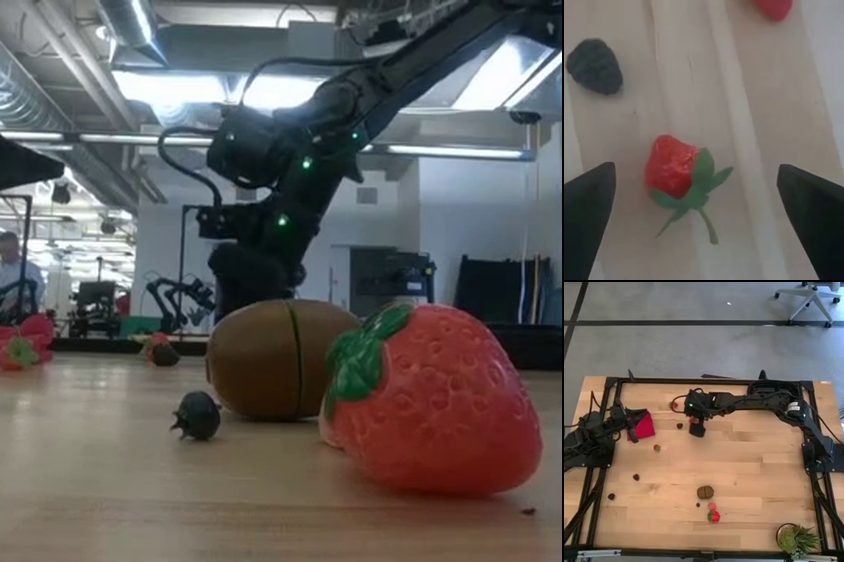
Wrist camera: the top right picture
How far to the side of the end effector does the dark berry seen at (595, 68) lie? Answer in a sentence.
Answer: Lining my fingers up with the dark berry seen at (595, 68) takes a sideways move of 4.9 centimetres left.
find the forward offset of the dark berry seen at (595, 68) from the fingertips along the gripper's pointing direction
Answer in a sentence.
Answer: The gripper's remaining advance to be level with the dark berry seen at (595, 68) is 3.4 centimetres.
